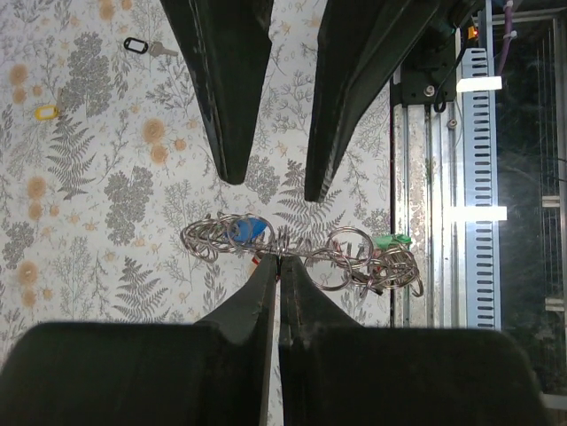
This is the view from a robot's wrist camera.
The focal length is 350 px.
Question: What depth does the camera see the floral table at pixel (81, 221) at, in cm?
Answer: 56.6

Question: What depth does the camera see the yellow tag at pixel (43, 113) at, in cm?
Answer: 59.9

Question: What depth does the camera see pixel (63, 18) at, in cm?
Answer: 60.9

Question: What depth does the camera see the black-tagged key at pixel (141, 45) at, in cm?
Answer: 57.0

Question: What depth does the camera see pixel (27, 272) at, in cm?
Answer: 58.0

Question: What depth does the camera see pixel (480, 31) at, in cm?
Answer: 47.1

